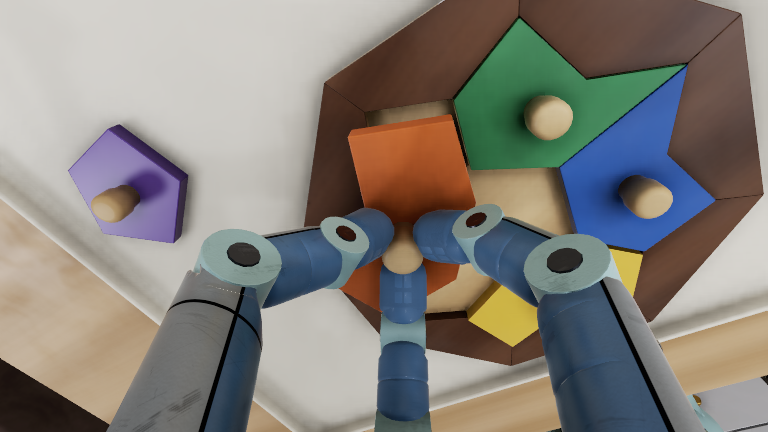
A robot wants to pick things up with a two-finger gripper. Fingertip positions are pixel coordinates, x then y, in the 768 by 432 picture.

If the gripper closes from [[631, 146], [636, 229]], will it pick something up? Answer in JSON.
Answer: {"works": true}

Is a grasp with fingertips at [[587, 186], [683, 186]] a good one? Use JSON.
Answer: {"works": true}

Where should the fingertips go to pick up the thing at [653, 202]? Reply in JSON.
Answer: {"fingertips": [[599, 219], [673, 155]]}

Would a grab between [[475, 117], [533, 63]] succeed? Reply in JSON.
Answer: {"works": false, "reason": "slips"}

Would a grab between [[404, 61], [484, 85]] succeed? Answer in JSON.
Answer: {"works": false, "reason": "misses"}

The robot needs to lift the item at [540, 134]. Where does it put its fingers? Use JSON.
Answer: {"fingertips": [[507, 150], [575, 70]]}

